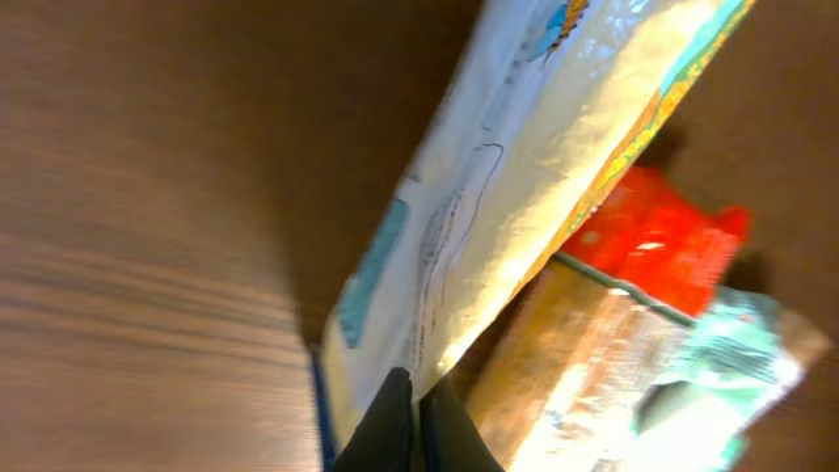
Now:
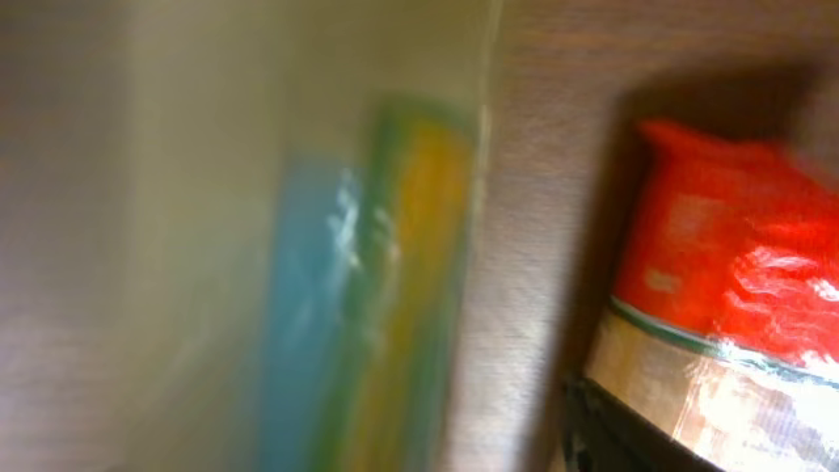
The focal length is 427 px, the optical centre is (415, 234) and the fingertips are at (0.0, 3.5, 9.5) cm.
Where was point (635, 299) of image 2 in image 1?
[573, 250]
